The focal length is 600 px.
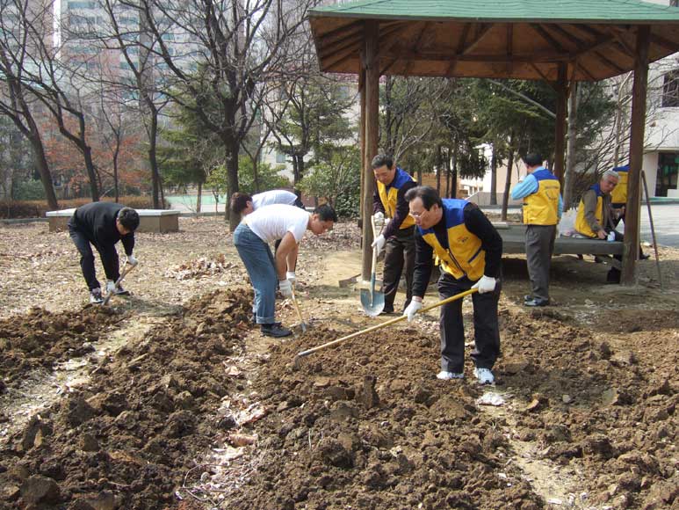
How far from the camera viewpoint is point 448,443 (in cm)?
320

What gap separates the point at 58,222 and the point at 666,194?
28901 mm

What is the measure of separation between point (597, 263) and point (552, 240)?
3117mm

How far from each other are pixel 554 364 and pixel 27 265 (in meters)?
7.85

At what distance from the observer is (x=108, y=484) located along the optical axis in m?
2.76

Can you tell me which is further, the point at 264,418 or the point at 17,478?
the point at 264,418

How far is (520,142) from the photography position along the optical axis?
14539 millimetres

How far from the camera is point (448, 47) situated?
894 cm

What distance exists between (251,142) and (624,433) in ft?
72.6

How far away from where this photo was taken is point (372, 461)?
9.92 ft

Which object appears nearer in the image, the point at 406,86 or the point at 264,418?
the point at 264,418

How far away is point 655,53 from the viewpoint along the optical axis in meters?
8.03

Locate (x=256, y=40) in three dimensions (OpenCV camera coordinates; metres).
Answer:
(-2.14, -5.55, 15.60)

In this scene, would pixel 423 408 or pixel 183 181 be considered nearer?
pixel 423 408

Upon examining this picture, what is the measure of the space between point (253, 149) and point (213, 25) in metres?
14.3

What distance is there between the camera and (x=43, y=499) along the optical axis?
2.54 m

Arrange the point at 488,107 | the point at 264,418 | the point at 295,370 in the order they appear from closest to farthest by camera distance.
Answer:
the point at 264,418, the point at 295,370, the point at 488,107

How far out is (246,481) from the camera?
9.68ft

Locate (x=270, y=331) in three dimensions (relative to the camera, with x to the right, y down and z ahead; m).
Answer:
(-0.64, 0.71, 5.53)

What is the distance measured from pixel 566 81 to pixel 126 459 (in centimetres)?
855

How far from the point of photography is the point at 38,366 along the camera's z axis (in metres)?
4.53

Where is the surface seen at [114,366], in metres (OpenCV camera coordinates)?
(-1.69, 0.84, 4.54)

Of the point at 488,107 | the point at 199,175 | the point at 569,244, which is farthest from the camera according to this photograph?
the point at 199,175
